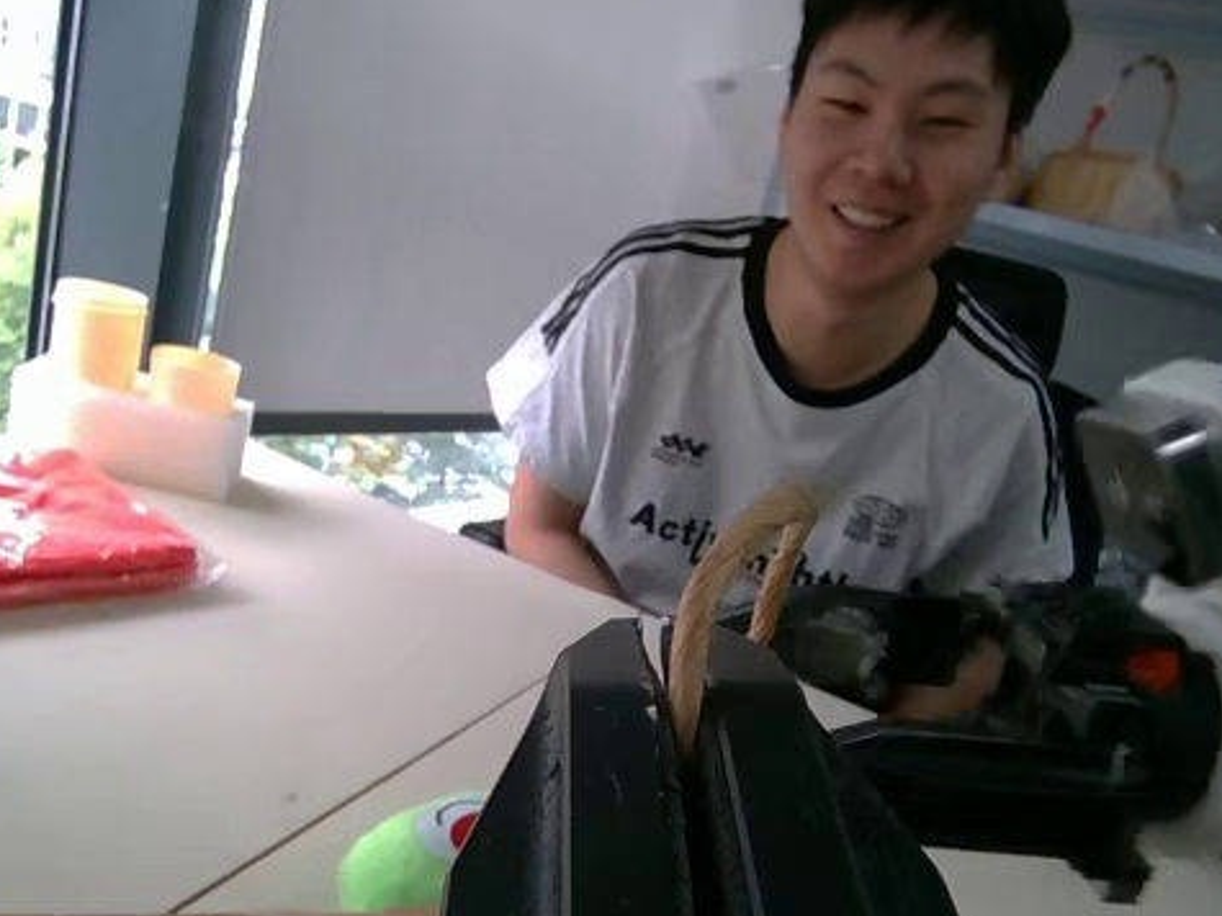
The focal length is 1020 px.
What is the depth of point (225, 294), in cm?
99.3
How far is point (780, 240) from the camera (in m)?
0.845
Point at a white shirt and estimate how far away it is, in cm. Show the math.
Location: (654, 405)
Endpoints: (508, 430), (1045, 391)
Size in the image = √((1045 - 508)² + (430 - 391)²) = 538 px
Real size ≈ 46.4 cm
Distance from the camera = focal length · real size / size in the image = 1020 · 46.4 / 538 = 88.0 cm
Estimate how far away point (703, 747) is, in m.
0.072
